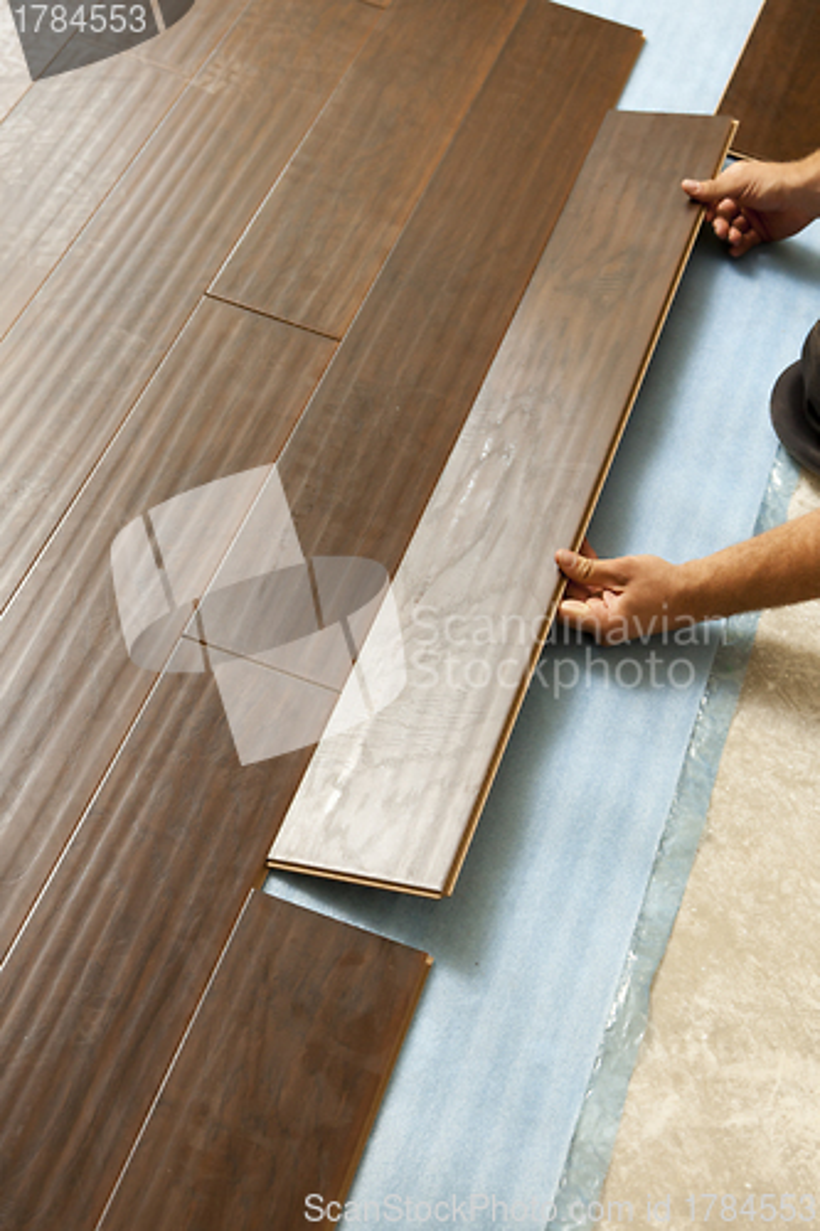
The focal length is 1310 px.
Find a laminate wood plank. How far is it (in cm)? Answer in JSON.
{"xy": [508, 520], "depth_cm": 122.2}
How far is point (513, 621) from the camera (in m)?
1.187
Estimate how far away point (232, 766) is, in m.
1.118
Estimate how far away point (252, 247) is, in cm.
133.3
